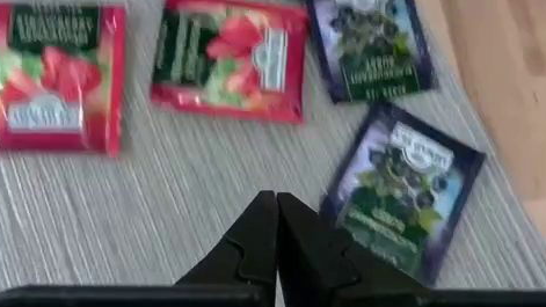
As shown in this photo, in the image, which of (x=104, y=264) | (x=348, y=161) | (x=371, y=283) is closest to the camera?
(x=371, y=283)

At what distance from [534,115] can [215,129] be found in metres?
0.178

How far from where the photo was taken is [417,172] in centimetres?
19.6

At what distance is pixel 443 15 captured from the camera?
0.723ft

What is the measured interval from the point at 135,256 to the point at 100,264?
0.015m

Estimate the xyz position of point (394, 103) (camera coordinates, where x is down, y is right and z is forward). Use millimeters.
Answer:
(-27, 64, 203)

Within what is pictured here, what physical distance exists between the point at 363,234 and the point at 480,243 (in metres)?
0.062

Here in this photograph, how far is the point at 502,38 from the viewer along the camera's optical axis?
225mm

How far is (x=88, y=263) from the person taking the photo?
0.527 ft

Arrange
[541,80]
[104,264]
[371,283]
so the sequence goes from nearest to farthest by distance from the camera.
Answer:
[371,283] → [104,264] → [541,80]

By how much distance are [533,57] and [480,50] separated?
3.4cm

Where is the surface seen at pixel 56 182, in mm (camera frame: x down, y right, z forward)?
(13, -99, 165)

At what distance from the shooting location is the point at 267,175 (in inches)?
7.21

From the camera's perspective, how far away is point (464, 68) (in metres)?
0.216

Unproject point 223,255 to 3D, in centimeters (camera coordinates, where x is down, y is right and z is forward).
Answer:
(1.8, -0.9, 6.7)

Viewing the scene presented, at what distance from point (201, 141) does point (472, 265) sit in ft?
0.483

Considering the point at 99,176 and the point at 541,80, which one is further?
the point at 541,80

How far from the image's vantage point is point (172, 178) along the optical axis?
174mm

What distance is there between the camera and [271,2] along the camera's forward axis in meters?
0.202

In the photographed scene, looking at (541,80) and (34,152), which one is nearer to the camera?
(34,152)

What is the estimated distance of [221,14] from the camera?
7.62 inches

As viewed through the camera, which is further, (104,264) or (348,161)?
(348,161)

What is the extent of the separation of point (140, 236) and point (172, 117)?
58 mm
